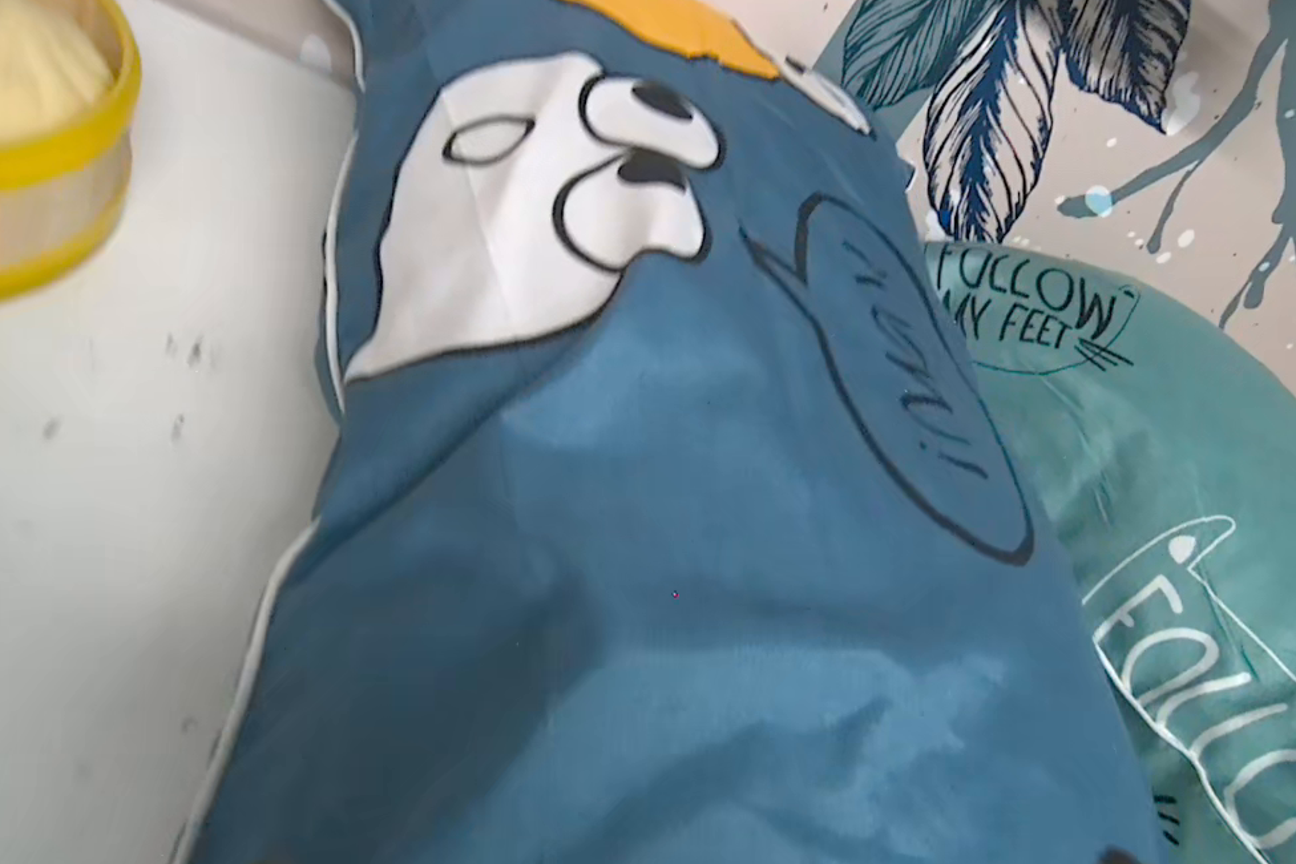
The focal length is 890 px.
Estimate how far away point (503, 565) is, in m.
0.207
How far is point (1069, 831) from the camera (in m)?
0.228
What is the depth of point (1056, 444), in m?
0.487
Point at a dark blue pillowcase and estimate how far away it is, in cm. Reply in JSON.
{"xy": [685, 771], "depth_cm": 19.3}
